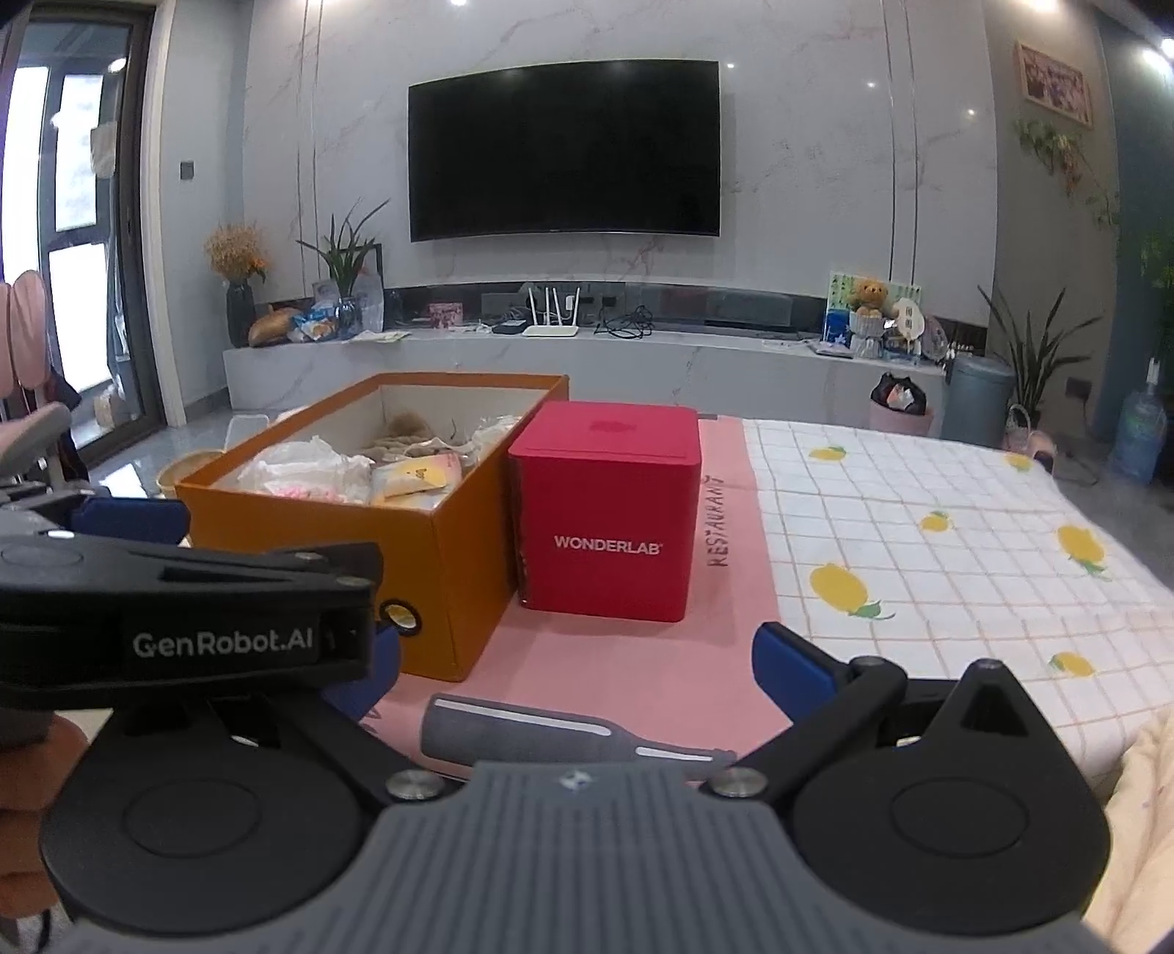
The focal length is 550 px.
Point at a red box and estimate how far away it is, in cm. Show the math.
Position in the image: (613, 529)
Endpoints: (516, 502), (696, 516)
Span in the image = √((696 - 516)² + (516 - 502)²) = 181 px
True span ≈ 10.3 cm
Distance from the camera = focal length × true span / span in the image = 550 × 10.3 / 181 = 31.3 cm
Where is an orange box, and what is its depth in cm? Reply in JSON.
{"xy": [448, 558], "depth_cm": 26.0}
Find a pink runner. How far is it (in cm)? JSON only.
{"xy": [624, 676], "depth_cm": 27.5}
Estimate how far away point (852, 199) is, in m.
1.639
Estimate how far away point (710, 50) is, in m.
1.488
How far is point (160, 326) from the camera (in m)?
1.941
